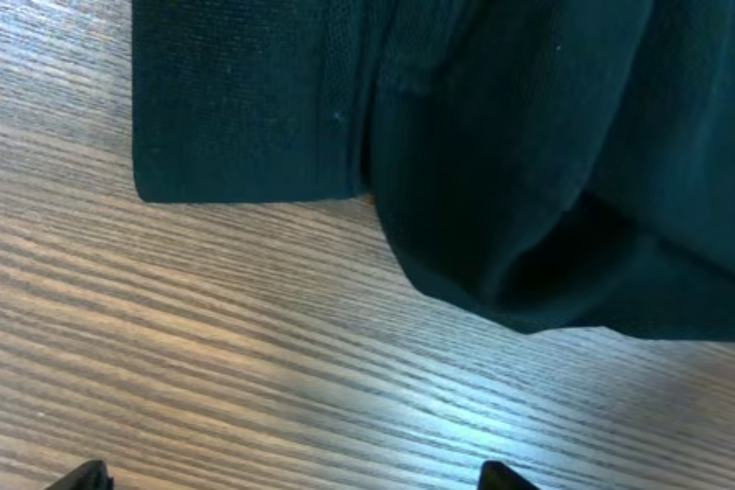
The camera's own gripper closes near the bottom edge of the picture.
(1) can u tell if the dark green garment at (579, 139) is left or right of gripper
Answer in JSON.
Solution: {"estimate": "right"}
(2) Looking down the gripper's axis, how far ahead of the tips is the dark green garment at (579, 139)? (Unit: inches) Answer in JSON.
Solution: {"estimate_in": 3.1}
